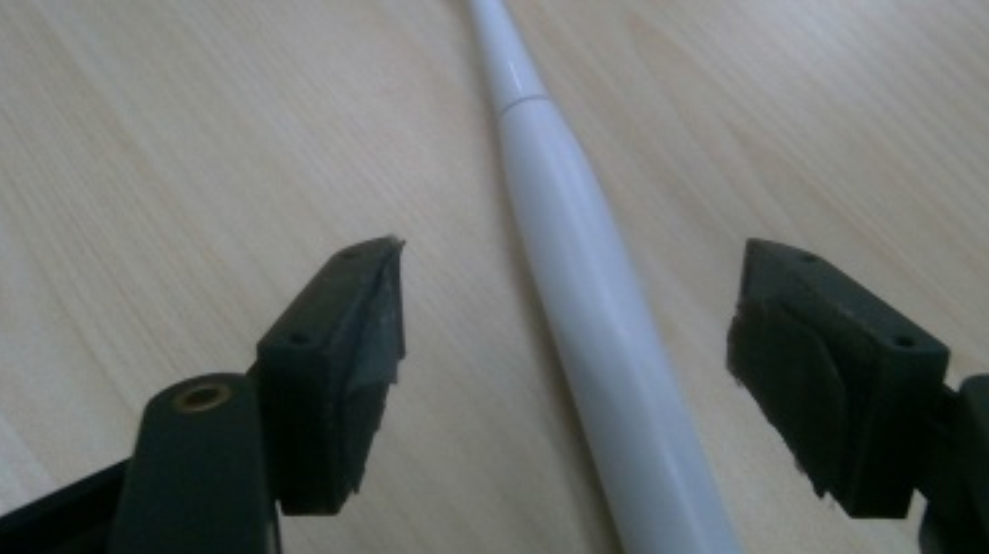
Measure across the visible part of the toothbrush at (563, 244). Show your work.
True span ~ 2.5 cm
Edge pixels: (528, 257), (614, 226)
Span in pixels = sqrt((614 - 528)**2 + (257 - 226)**2) = 91 px
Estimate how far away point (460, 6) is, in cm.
19.6
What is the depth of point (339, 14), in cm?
18.7
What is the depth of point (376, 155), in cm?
17.3
